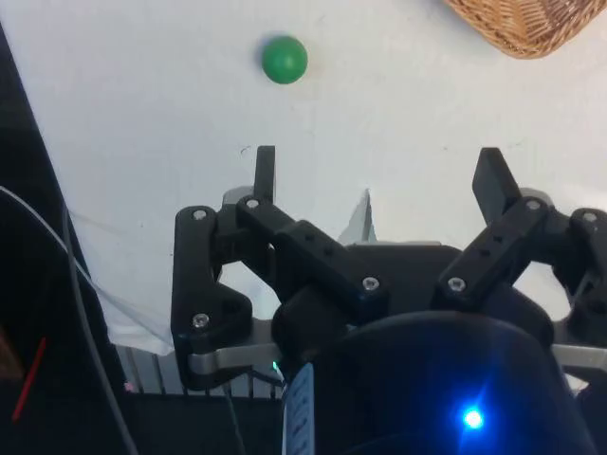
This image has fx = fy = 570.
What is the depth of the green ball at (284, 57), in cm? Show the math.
True size ≈ 4.1 cm
Edges: (284, 37), (284, 83)
Size in pixels = 83 − 37 = 46 px
Distance from the camera = focal length × true size ÷ size in pixels = 570 × 4.1 ÷ 46 = 50.8 cm
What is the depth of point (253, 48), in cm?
56.2
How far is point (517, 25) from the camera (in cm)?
49.2
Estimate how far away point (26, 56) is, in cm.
57.5
